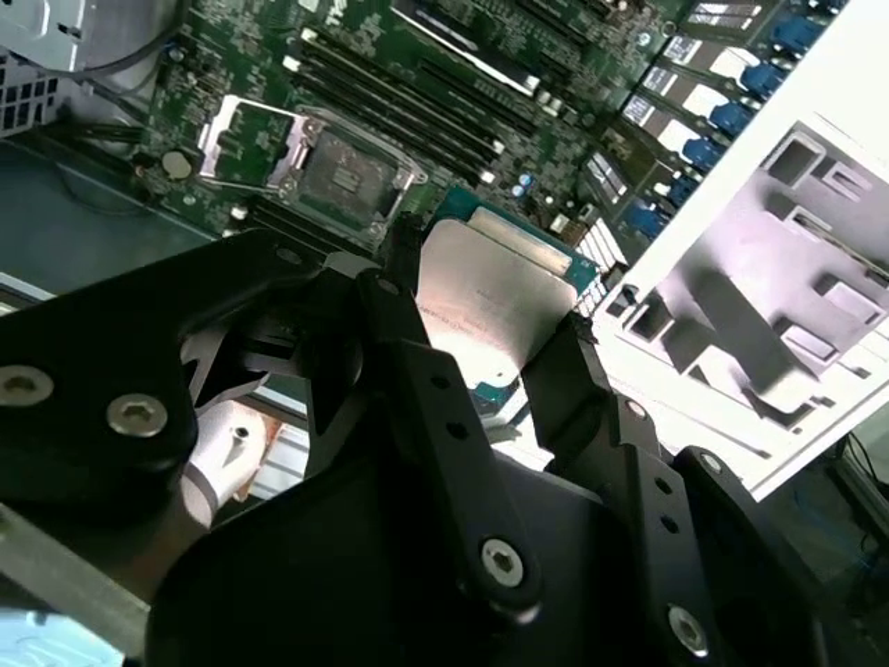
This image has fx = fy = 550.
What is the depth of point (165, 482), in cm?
6.2
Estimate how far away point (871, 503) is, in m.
1.150
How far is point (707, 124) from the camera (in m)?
0.272
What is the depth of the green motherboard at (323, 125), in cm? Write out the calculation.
True size ≈ 32.2 cm
Opposite edges: (149, 125), (604, 125)
Size in the image = 604 − 149 = 455 px
Depth = focal length × true size / size in the image = 550 × 32.2 / 455 = 38.9 cm
